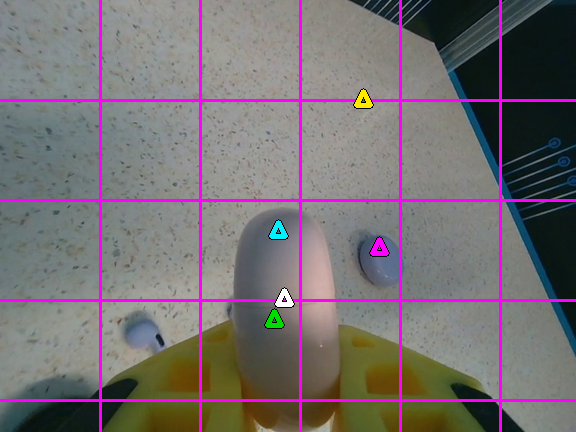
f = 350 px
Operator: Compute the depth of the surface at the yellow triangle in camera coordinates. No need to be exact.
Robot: 45cm
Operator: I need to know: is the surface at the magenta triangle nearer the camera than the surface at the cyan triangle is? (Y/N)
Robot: N
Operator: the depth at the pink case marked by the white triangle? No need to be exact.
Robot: 6cm
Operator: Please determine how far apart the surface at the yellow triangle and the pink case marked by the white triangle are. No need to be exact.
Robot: 43cm
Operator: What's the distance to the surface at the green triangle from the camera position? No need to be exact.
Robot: 6cm
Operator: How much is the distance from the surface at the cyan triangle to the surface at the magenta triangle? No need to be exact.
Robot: 27cm
